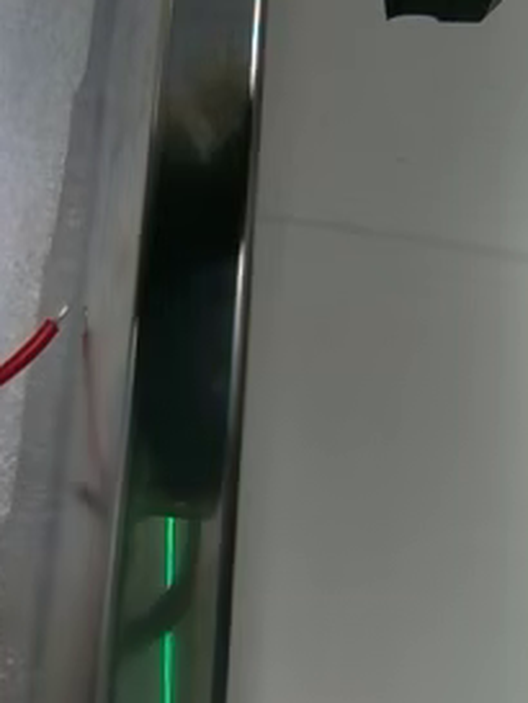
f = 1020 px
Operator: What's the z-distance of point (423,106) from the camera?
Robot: Approx. 16.0 centimeters.
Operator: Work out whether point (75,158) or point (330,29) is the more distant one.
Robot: Point (330,29).
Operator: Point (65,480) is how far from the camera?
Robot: Approx. 11.3 centimeters.
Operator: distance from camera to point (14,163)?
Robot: Approx. 13.4 centimeters.
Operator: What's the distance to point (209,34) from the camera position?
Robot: Approx. 11.8 centimeters.
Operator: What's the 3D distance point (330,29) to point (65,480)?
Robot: Approx. 8.6 centimeters.
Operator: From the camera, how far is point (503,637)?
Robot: Approx. 12.7 centimeters.
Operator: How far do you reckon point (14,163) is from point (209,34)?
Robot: Approx. 3.2 centimeters.
